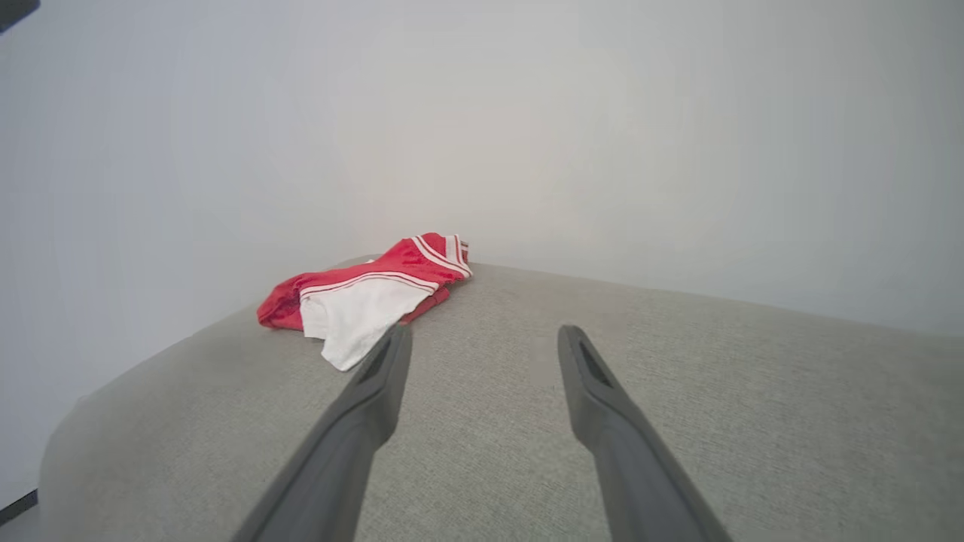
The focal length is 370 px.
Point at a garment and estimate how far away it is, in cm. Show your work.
Location: (370, 298)
Opposite edges: (301, 330), (471, 271)
Size in the image = √((471 − 301)² + (330 − 271)²) = 180 px
Physical size ≈ 20.5 cm
Depth = focal length × physical size / size in the image = 370 × 20.5 / 180 = 42.1 cm
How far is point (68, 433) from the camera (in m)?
0.374
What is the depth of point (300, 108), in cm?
70.0
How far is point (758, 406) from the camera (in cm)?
23.0
